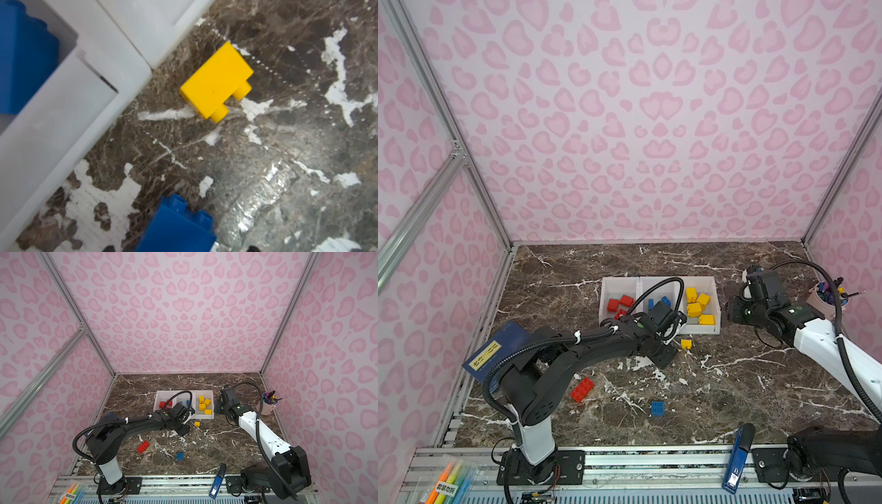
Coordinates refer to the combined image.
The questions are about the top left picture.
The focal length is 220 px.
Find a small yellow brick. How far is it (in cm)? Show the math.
Location: (216, 82)
Edge pixels: (194, 110), (244, 60)
Apparent size = sqrt((244 - 194)^2 + (110 - 60)^2) = 71 px
True size: about 3.3 cm
Depth = focal length * true size / apparent size = 220 * 3.3 / 71 = 10.2 cm
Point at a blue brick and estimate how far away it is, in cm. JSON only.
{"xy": [171, 249], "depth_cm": 10.6}
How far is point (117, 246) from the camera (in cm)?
12.1
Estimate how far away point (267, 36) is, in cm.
12.1
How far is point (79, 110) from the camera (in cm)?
8.1
